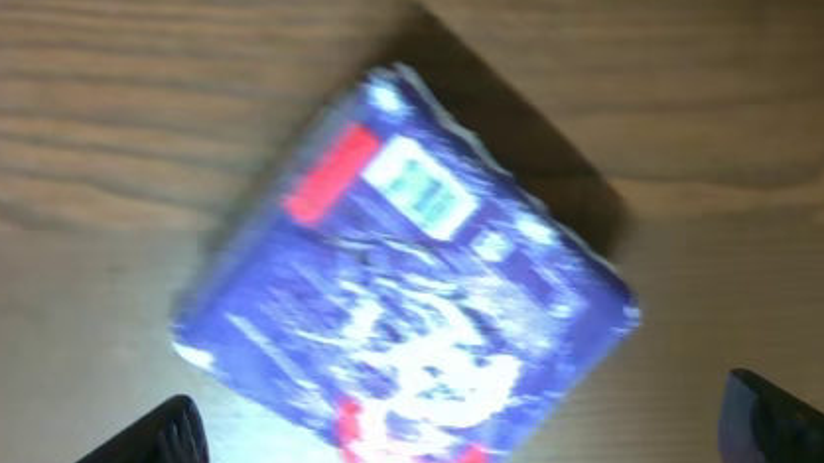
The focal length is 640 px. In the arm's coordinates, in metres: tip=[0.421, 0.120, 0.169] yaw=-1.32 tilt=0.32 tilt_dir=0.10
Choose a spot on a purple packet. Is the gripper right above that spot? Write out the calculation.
Purple packet: pixel (403, 308)
Going straight down, the gripper lands at: (427, 269)
Gap right in the image ≈ -0.009 m
Gap up in the image ≈ -0.013 m
Image right, in the arm's axes = (cos(yaw), sin(yaw)) = (cos(-1.32), sin(-1.32)) = (0.248, -0.969)
Image up, in the arm's axes = (-sin(yaw), cos(yaw)) = (0.969, 0.248)
Move = gap right * image right + gap up * image up = -0.009 * (0.248, -0.969) + (-0.013) * (0.969, 0.248) = (-0.015, 0.005) m
Target = tip + move = (0.421, 0.120) + (-0.015, 0.005) = (0.406, 0.125) m
Distance to move = sqrt((-0.015)^2 + 0.005^2) = 0.016 m
Lined up (within 0.02 m)? 0.016 < 0.02, so yes
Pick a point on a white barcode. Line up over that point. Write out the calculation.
White barcode: pixel (403, 174)
Going straight down, the gripper lands at: (427, 269)
Gap right in the image ≈ -0.008 m
Gap up in the image ≈ 0.032 m
Image right, in the arm's axes = (cos(yaw), sin(yaw)) = (cos(-1.32), sin(-1.32)) = (0.248, -0.969)
Image up, in the arm's axes = (-sin(yaw), cos(yaw)) = (0.969, 0.248)
Move = gap right * image right + gap up * image up = -0.008 * (0.248, -0.969) + 0.032 * (0.969, 0.248) = (0.029, 0.016) m
Target = tip + move = (0.421, 0.120) + (0.029, 0.016) = (0.450, 0.136) m
Distance to move = sqrt(0.029^2 + 0.016^2) = 0.033 m
Lined up before the move (within 0.02 m)? 0.033 >= 0.02, so no
